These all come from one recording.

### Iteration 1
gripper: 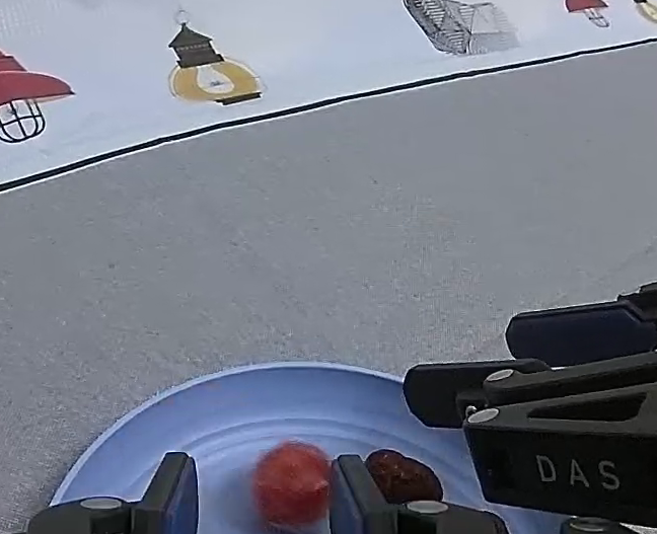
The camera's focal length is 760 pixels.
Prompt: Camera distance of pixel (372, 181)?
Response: 18 inches.

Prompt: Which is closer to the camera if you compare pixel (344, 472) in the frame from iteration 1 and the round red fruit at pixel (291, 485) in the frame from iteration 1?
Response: Pixel (344, 472) in the frame from iteration 1.

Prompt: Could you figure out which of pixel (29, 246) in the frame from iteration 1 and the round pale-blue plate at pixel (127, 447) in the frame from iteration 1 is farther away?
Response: Pixel (29, 246) in the frame from iteration 1.


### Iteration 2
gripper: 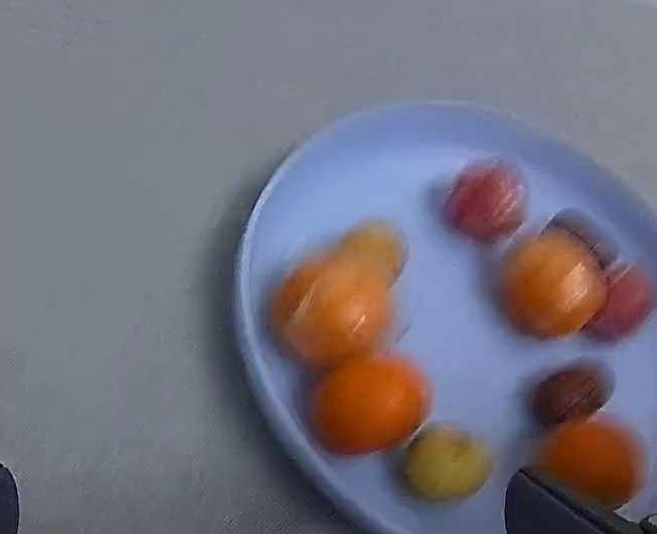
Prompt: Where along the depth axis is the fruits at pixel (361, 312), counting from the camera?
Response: 9 inches.

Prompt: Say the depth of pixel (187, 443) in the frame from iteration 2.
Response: 9 inches.

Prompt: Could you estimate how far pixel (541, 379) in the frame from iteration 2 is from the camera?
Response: 11 inches.

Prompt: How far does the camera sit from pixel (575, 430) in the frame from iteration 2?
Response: 9 inches.

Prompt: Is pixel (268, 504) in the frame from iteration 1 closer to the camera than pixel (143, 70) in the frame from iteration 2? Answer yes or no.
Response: Yes.

